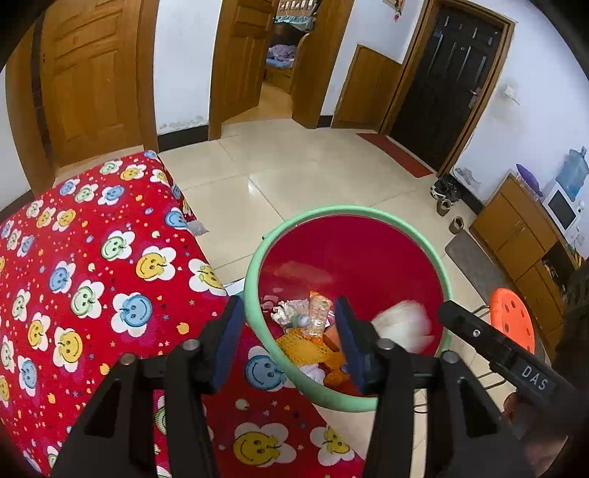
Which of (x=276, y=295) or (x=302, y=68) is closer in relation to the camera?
(x=276, y=295)

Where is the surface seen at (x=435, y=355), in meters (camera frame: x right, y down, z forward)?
(0.153, 0.118, 0.183)

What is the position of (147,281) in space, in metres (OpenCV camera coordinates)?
(-0.115, 0.030, 0.152)

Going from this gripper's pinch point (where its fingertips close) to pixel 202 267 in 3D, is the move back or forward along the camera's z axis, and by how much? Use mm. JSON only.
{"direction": "forward", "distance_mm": 45}

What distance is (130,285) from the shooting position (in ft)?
0.478

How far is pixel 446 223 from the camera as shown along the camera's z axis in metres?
1.334

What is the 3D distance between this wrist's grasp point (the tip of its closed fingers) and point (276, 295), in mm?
243

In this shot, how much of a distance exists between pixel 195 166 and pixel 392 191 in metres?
1.285

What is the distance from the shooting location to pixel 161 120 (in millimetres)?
1052

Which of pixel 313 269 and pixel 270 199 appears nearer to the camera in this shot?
pixel 313 269

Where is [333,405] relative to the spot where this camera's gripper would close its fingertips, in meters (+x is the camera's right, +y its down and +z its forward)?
(0.033, 0.091, 0.010)

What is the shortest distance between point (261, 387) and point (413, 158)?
8.065ft

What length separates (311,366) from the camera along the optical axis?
0.338 metres

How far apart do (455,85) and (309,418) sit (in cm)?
259.3

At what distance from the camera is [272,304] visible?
37.3cm

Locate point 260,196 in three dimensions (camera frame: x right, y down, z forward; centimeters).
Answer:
(-15.8, -23.6, 110.7)

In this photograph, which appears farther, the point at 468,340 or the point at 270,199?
the point at 270,199

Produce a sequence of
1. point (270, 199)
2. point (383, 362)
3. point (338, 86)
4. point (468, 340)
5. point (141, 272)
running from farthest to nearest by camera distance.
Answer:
1. point (338, 86)
2. point (270, 199)
3. point (141, 272)
4. point (468, 340)
5. point (383, 362)

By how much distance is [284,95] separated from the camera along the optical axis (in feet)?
8.148

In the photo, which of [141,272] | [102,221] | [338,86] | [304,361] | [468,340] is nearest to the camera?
[468,340]

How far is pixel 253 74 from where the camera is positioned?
5.275 feet

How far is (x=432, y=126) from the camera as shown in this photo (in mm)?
1755

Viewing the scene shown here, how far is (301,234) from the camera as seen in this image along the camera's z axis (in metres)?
0.284

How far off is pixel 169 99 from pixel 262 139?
2.399 feet

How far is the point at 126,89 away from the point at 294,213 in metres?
1.318

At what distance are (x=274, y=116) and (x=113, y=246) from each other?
206.1 centimetres

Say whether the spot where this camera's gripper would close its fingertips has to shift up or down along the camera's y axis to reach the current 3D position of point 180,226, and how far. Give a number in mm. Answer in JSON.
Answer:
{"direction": "up", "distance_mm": 51}
